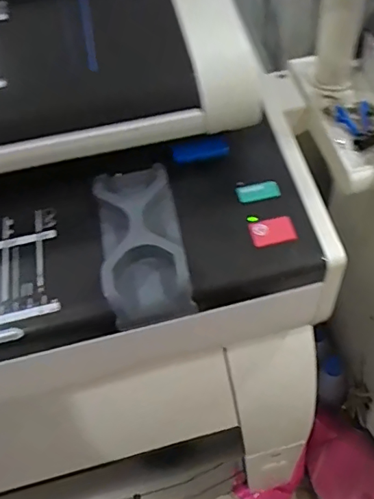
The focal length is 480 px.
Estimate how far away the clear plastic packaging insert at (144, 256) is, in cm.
38.1
